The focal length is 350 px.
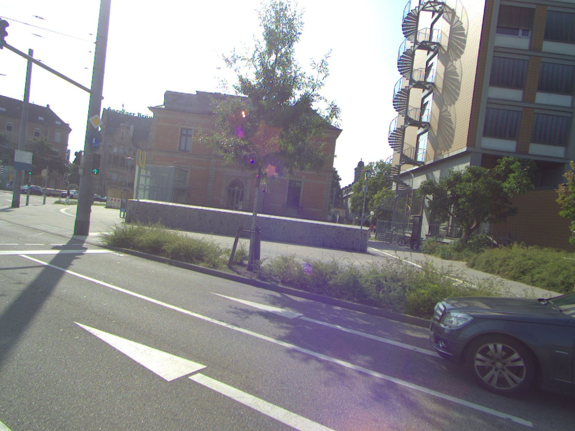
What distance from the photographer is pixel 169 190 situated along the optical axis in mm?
28923

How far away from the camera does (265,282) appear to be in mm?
8284

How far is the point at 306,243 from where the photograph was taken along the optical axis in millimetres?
19839

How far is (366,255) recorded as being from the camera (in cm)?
1761

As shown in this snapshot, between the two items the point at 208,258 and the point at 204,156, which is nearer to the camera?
the point at 208,258

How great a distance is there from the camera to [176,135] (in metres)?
38.1

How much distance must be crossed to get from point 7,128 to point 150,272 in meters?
94.0

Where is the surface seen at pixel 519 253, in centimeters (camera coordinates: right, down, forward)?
(1017, 162, 1594)

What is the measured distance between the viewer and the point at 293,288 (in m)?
7.99

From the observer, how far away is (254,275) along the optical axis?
8934 millimetres

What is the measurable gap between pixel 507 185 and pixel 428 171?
12417 mm

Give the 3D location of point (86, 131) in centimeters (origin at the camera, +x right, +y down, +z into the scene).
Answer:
(-764, -305, 1328)

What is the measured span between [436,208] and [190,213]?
16697 mm

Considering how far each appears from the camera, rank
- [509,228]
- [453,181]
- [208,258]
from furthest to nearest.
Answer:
[509,228]
[453,181]
[208,258]

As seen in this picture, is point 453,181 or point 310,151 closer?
point 310,151

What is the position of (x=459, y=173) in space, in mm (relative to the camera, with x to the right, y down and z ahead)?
(11595, -2713, 24477)

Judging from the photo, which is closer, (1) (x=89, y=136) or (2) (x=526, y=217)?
(1) (x=89, y=136)

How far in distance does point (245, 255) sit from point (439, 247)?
18461mm

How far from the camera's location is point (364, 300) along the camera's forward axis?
7.55 m

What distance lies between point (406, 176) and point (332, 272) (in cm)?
3414

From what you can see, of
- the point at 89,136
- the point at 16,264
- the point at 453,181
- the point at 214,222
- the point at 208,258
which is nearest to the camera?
the point at 16,264

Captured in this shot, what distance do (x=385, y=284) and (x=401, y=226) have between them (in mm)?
28196

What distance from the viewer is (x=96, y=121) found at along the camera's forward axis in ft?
44.5
